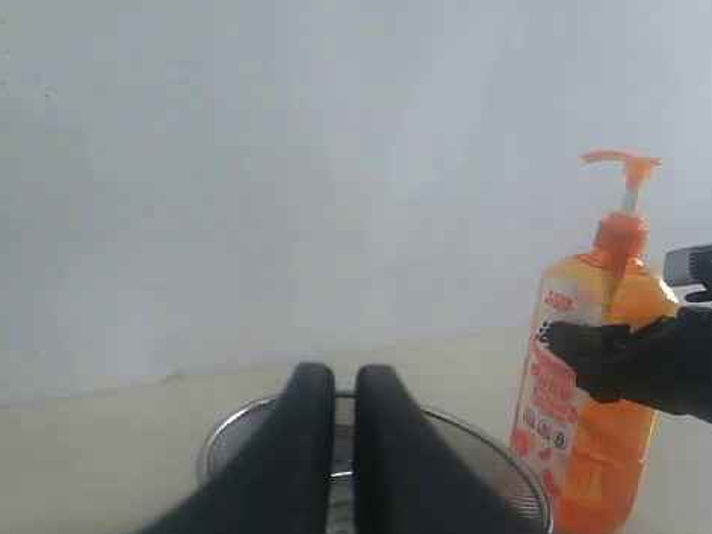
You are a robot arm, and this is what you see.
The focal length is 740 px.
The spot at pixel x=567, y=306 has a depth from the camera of 51.4 cm.
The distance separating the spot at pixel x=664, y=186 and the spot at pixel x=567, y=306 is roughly 67.4 cm.
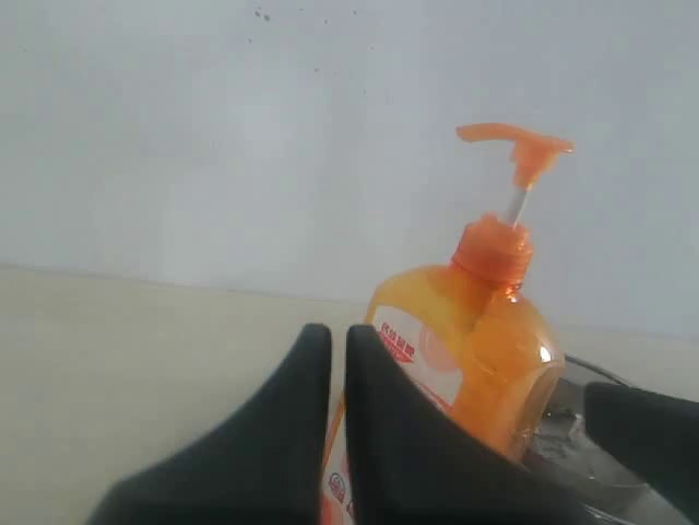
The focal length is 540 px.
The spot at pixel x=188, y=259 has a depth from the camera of 61.1 cm.
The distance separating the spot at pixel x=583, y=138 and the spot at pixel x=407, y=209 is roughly 23.1 cm.
